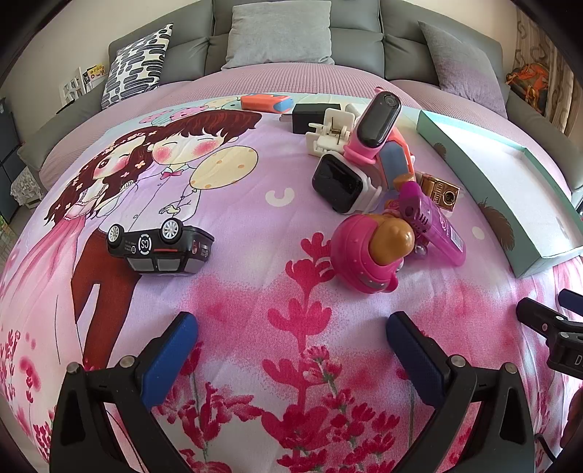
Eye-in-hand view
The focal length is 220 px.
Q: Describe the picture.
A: An open black gripper faces a pile of small colourful objects and a separate black item on a pink, cartoon-printed fabric, with a white and green tray to the right and grey cushions behind.
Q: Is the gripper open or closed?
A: The gripper is open, with its fingers apart.
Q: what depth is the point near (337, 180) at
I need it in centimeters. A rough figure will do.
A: 14 centimetres
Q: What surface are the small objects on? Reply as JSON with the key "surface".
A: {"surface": "pink floral fabric with cartoon figures"}
